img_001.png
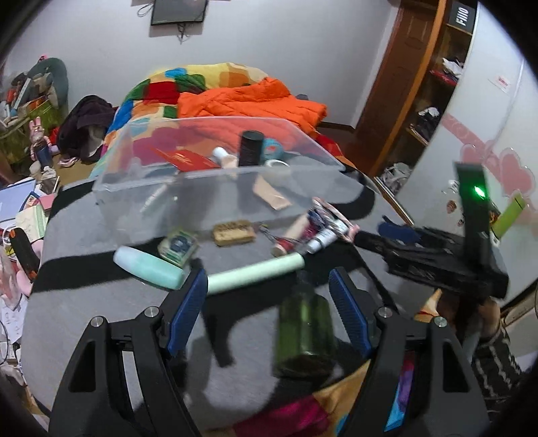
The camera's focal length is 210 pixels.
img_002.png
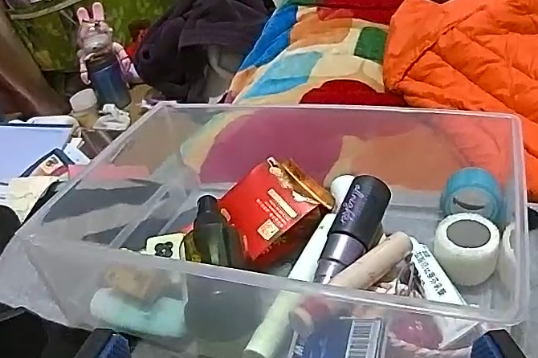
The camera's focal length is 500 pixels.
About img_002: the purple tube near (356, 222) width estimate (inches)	1
